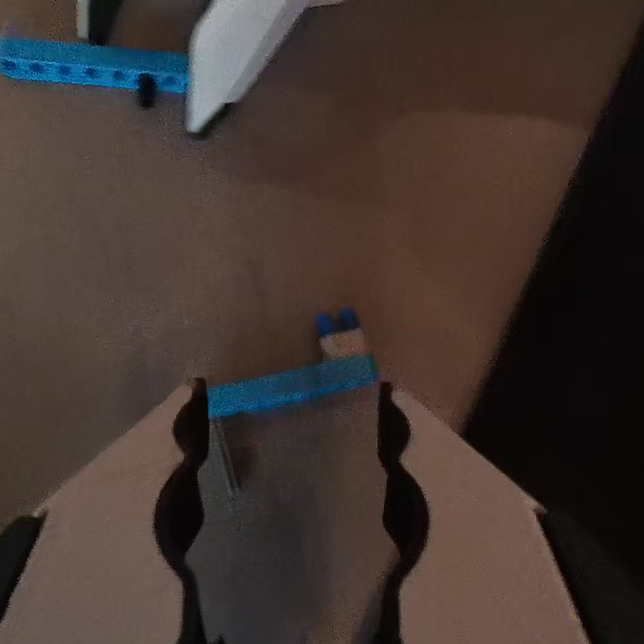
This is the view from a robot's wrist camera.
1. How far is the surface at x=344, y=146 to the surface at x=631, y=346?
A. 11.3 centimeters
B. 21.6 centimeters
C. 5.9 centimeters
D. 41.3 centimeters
A.
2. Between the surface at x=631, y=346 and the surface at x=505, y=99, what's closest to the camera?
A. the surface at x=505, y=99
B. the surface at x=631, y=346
B.
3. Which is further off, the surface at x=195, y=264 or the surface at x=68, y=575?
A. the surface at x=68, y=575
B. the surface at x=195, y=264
B.
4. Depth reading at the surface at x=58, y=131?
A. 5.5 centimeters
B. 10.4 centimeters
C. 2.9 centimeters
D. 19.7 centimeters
D.
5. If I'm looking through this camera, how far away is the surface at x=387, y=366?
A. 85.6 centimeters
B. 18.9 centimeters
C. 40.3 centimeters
B.
